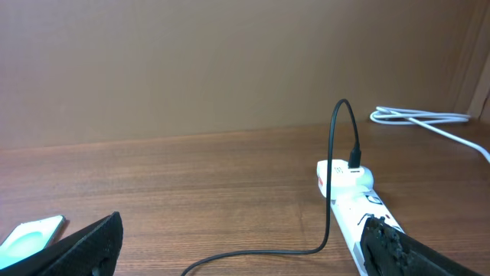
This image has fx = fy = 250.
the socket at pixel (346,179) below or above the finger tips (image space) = above
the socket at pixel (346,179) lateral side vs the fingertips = right
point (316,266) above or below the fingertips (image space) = below
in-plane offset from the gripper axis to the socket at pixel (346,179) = right 137 mm, down 117 mm
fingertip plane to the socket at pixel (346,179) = 206 mm
